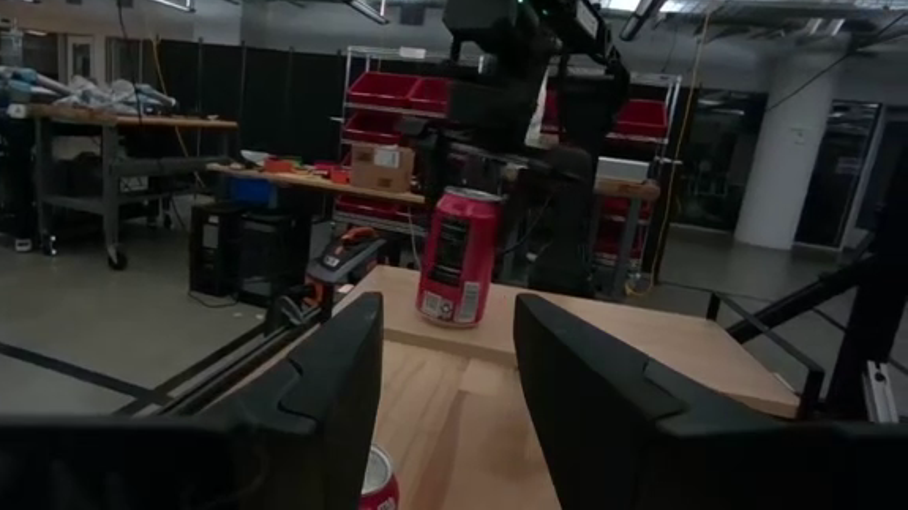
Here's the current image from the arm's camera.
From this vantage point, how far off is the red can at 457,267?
45.8 cm

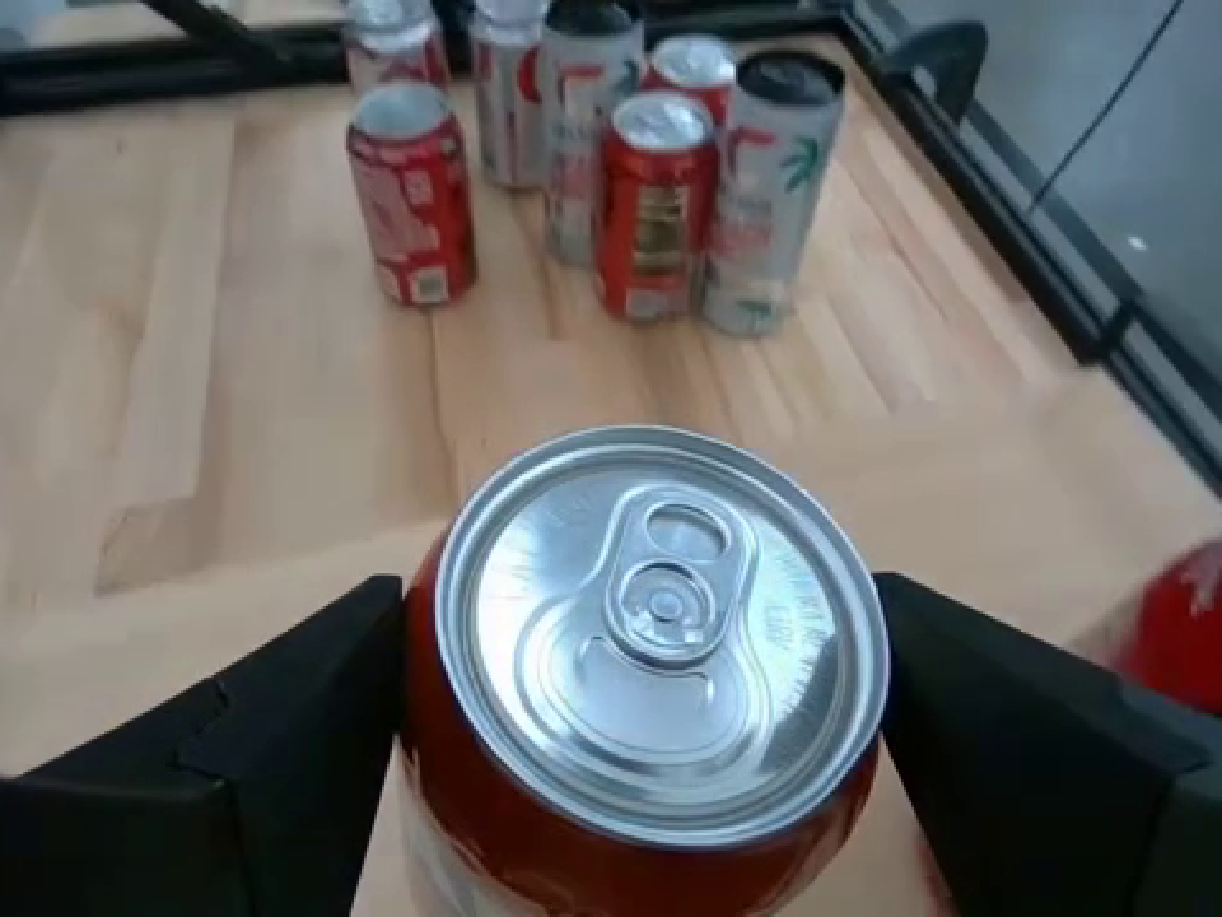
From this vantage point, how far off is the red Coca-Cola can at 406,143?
43.9 cm

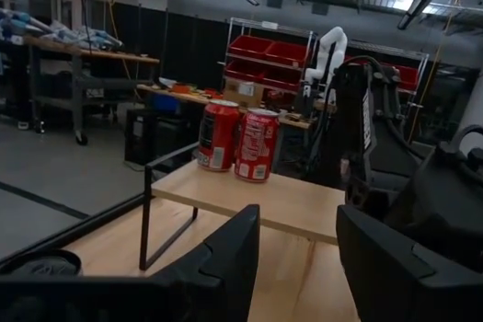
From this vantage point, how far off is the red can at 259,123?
49.3 cm

